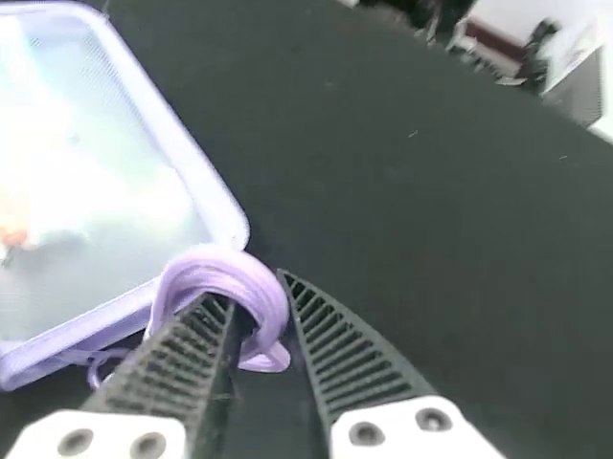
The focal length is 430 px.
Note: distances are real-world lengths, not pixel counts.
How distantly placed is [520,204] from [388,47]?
0.170 m

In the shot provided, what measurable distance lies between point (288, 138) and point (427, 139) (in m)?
0.109

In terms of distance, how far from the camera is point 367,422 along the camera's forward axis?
0.078 meters

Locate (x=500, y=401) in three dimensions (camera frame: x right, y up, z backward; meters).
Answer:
(0.112, -0.099, -0.246)

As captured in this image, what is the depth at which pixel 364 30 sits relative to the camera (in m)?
0.376

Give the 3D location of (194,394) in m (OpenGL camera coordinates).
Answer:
(-0.021, -0.034, -0.088)

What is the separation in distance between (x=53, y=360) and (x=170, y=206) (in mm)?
101

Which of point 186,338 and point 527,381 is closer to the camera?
point 186,338

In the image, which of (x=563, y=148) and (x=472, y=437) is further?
(x=563, y=148)

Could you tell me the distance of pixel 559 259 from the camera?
0.992ft

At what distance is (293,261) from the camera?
0.259m

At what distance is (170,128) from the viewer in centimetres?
28.1

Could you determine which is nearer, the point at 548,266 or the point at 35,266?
the point at 35,266

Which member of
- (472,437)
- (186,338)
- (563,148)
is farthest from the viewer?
(563,148)

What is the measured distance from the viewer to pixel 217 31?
0.339 meters

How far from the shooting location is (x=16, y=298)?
217 millimetres

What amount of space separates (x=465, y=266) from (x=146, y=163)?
0.214 metres

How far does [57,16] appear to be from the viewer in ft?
1.011

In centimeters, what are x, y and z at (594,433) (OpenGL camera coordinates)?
(16.8, -12.0, -24.7)

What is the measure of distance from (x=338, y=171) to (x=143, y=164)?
0.127 meters

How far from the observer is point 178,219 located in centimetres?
25.7

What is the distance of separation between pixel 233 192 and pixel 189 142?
43 mm

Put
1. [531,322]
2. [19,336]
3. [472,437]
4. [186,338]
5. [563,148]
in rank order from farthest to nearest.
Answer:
[563,148] > [531,322] > [19,336] > [186,338] > [472,437]
